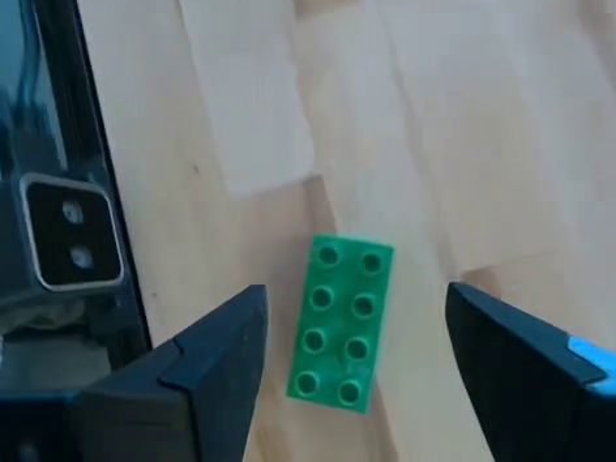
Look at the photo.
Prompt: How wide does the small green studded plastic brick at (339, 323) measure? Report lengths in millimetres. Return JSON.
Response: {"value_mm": 31}

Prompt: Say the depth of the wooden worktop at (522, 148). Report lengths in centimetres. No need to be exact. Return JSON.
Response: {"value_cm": 17}

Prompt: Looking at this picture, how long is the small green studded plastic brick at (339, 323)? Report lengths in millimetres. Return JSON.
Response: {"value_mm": 64}

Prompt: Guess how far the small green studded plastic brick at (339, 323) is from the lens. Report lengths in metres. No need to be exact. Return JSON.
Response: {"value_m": 0.16}

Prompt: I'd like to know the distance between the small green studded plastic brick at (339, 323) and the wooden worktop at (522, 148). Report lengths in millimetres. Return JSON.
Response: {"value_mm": 104}

